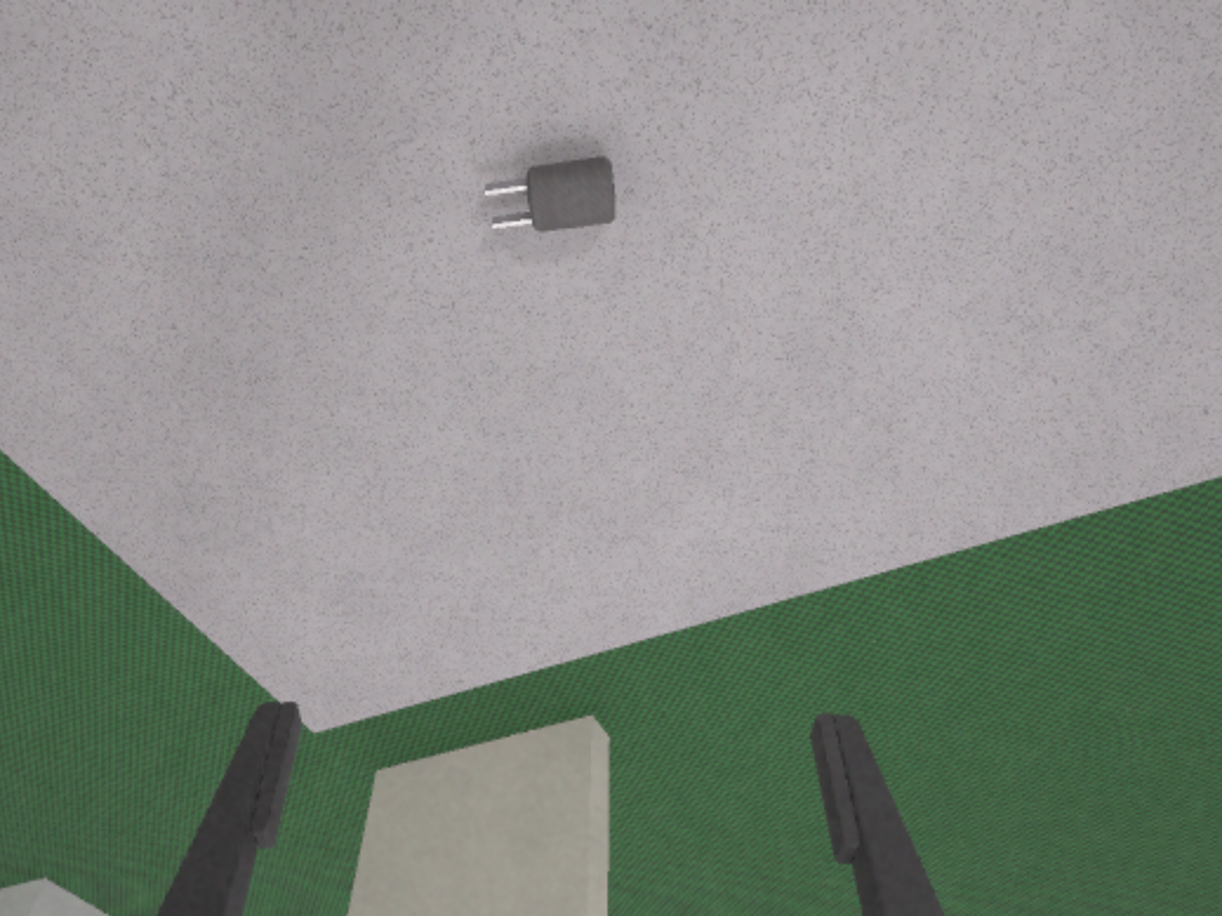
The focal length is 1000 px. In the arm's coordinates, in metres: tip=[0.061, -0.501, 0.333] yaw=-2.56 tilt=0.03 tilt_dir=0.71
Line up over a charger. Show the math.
Charger: pixel (561, 196)
Spot straight below the gripper: (593, 34)
Error right in the image ≈ -0.009 m
Error up in the image ≈ -0.047 m
Image right, in the arm's axes = (cos(yaw), sin(yaw)) = (cos(-2.56), sin(-2.56)) = (-0.836, -0.549)
Image up, in the arm's axes = (-sin(yaw), cos(yaw)) = (0.549, -0.836)
Move = error right × image right + error up × image up = -0.009 × (-0.836, -0.549) + (-0.047) × (0.549, -0.836) = (-0.018, 0.044) m
Goal = tip + move = (0.061, -0.501) + (-0.018, 0.044) = (0.043, -0.457) m
Length of the move = √((-0.018)² + 0.044²) = 0.048 m
Lined up to begin with (within 0.02 m)? 0.048 ≥ 0.02, so no
